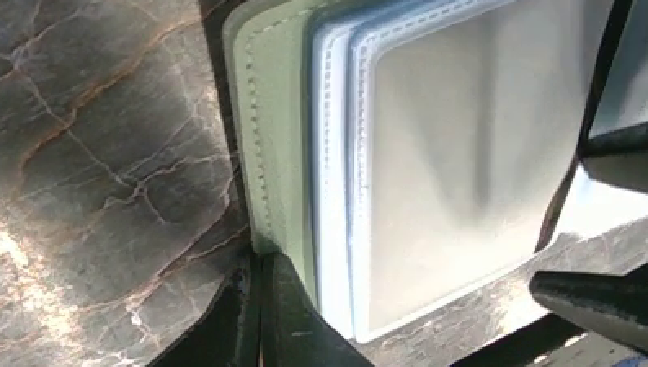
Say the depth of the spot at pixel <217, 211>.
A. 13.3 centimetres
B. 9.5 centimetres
A
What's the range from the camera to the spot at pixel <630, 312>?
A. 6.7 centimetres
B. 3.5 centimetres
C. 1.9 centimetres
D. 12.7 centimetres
D
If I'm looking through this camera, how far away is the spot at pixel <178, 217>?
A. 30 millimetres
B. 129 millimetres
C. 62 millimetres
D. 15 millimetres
B
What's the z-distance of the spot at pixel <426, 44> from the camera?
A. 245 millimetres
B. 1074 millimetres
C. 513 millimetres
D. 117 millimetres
D
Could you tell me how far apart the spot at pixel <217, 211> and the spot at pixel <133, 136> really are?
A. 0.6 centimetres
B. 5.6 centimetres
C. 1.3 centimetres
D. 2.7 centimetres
D
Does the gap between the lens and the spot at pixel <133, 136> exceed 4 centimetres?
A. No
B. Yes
B
